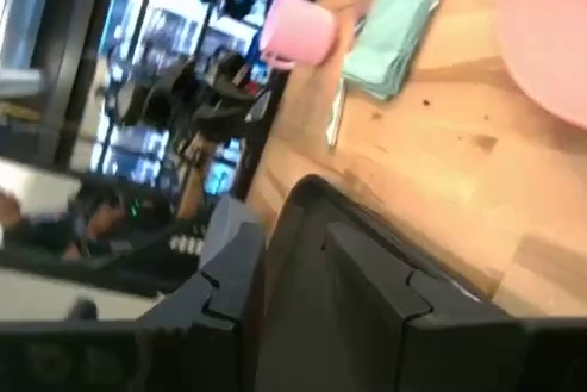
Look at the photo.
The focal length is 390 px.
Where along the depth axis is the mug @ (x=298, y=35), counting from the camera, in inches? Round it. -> 21 in.
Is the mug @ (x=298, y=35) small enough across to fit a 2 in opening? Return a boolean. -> False
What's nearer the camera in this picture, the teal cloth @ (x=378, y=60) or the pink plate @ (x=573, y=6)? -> The pink plate.
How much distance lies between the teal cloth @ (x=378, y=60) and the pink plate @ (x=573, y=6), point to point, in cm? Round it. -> 18 cm.
